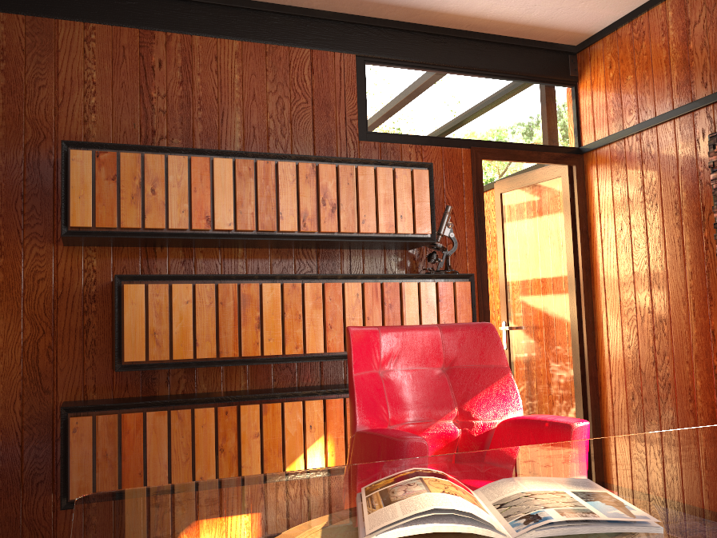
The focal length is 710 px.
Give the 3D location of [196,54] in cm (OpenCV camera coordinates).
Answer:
(-77, -102, 339)

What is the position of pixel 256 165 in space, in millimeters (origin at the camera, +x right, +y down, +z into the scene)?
(-451, -458, 3138)

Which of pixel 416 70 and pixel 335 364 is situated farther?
pixel 416 70

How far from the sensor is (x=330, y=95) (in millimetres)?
3610

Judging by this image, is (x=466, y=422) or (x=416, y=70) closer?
(x=466, y=422)

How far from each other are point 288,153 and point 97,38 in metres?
0.99

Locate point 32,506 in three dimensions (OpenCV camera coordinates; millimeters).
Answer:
(-1350, 984, 2964)

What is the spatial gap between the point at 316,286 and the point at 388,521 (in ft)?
7.22

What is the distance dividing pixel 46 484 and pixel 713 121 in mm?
3350

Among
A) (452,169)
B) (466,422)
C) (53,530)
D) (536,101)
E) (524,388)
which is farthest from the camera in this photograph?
(524,388)

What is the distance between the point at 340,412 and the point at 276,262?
79 cm

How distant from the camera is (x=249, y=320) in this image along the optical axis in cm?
303

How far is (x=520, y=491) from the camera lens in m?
1.16

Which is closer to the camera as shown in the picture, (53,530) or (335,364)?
(53,530)

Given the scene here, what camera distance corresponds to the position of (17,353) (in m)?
3.00

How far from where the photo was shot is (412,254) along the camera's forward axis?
368cm

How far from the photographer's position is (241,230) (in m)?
3.09

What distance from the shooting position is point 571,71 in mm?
4150

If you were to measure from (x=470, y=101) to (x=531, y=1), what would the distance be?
60 centimetres

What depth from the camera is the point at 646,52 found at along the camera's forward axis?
12.0 feet

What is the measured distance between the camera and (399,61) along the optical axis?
12.4 feet

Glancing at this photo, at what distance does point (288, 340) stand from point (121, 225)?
839 millimetres

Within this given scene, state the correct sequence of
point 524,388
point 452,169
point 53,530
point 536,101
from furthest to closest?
1. point 524,388
2. point 536,101
3. point 452,169
4. point 53,530
